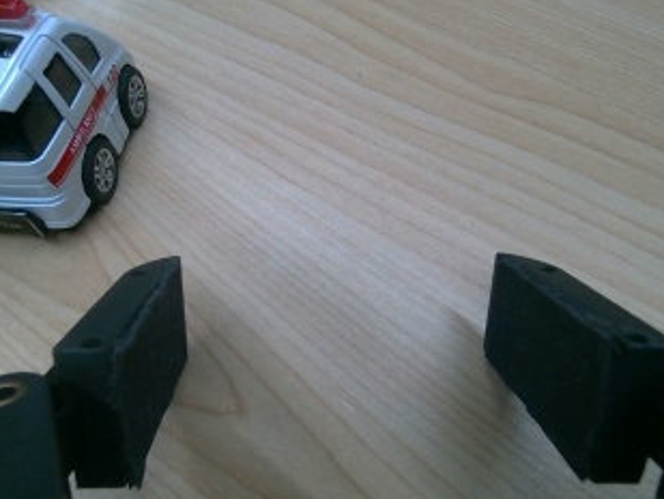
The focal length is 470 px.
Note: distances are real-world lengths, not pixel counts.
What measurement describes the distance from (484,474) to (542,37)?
144mm

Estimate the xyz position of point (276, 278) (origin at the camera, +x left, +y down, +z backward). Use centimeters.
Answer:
(1.4, 0.7, -11.3)

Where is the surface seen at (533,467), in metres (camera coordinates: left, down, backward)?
(-0.040, 0.044, -0.096)

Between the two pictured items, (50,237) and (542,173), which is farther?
(542,173)

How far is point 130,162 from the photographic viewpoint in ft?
0.422

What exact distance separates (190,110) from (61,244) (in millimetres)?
55

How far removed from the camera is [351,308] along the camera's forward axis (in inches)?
4.35

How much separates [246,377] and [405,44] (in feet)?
0.405

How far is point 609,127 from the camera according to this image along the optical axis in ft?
0.478

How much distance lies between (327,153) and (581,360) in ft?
0.284

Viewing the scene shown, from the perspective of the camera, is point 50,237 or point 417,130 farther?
point 417,130

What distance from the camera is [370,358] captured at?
0.105 metres

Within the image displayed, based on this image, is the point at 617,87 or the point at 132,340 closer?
the point at 132,340

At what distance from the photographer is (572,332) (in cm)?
7.1

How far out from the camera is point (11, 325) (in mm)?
102

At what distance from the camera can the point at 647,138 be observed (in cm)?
14.5

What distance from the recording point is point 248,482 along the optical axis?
3.55 inches

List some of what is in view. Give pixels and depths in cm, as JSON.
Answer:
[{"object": "toy police car", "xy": [18, 112], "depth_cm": 9.4}]
